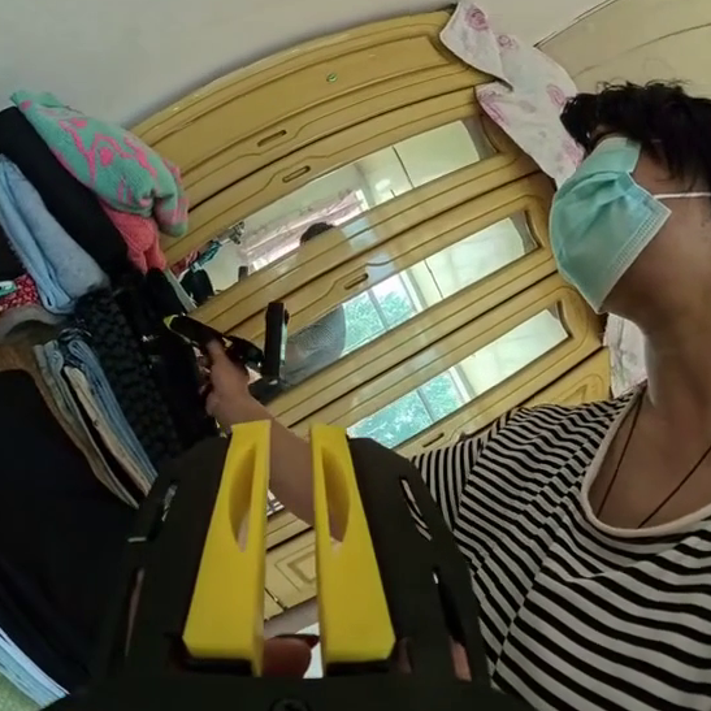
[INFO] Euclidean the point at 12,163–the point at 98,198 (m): 0.2
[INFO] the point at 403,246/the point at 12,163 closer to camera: point at 12,163
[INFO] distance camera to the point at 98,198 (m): 0.6
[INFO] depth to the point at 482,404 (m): 1.5
